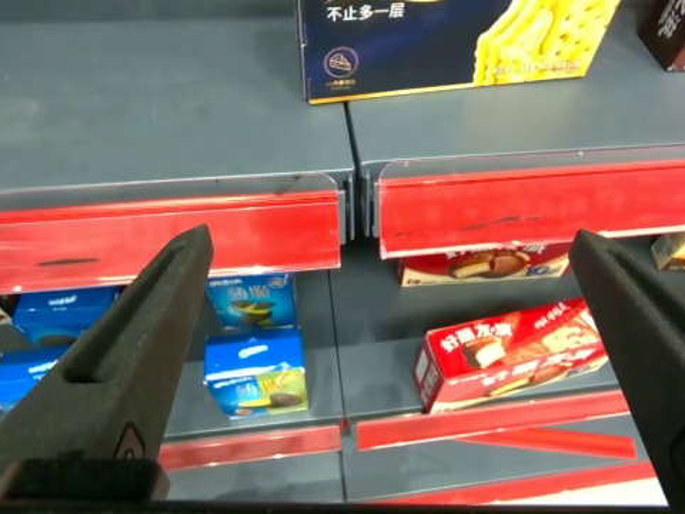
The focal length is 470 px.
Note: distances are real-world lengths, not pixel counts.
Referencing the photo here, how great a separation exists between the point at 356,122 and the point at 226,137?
0.206 feet

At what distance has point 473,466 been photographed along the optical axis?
0.573 metres

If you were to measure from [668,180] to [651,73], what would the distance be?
76 mm

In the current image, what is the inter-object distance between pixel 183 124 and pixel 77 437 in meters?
0.189

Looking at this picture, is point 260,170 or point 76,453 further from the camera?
point 260,170

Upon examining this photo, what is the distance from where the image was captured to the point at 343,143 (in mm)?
222

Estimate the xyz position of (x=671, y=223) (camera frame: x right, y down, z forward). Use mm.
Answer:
(168, -17, 231)

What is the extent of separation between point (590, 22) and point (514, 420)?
459 mm

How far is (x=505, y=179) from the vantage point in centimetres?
21.3

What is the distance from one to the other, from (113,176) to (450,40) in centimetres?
16.7

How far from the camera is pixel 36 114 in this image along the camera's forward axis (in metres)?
0.234

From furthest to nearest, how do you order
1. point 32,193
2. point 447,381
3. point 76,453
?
point 447,381, point 32,193, point 76,453

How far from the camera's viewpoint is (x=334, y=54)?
0.219 meters

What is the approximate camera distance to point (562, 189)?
0.715 ft

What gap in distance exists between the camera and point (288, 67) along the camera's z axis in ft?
0.842

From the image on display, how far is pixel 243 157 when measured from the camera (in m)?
0.216

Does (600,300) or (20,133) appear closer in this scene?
(600,300)

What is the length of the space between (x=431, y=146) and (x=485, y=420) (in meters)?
0.431

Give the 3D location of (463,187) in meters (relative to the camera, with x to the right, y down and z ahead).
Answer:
(0.056, -0.032, 0.214)

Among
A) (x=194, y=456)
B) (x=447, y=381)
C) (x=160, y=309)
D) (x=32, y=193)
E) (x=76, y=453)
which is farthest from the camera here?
(x=194, y=456)

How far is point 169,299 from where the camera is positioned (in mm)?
96

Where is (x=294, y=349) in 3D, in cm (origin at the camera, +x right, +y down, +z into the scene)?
(-4.6, 8.9, 45.7)

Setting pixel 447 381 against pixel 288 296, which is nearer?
pixel 447 381
